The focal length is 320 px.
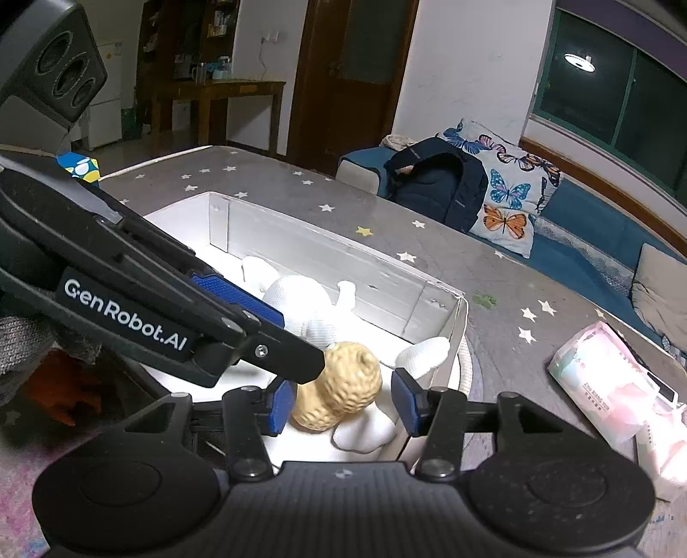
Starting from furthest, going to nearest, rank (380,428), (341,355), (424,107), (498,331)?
(424,107), (498,331), (380,428), (341,355)

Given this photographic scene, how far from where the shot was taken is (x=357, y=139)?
2173 millimetres

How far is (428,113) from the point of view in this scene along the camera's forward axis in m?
1.668

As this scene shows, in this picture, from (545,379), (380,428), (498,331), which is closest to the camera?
(380,428)

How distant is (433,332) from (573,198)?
64.16 inches

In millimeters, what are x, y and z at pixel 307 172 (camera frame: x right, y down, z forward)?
(-75, -252, 605)

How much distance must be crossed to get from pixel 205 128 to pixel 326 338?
2.093 metres

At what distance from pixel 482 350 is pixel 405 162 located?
986 millimetres

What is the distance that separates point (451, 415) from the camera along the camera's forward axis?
7.9 cm

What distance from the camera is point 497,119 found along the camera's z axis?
57.98 inches

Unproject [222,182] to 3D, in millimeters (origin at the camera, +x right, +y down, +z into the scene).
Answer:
(-220, -207, 517)

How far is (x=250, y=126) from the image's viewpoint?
2.444m

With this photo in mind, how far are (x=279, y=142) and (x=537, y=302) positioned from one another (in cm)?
249.9

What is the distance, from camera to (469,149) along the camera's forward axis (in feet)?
4.457

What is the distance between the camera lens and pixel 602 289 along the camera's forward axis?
1.169 metres

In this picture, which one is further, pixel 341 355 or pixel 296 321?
pixel 296 321

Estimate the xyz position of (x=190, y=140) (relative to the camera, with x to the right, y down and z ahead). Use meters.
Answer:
(-1.794, -1.836, 3.083)

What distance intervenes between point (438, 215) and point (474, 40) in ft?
3.979

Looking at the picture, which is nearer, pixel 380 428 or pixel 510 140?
pixel 380 428

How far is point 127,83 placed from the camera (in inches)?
107.14

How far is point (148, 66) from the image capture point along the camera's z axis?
2.725m

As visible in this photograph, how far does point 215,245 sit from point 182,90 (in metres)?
2.183

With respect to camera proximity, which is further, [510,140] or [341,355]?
[510,140]
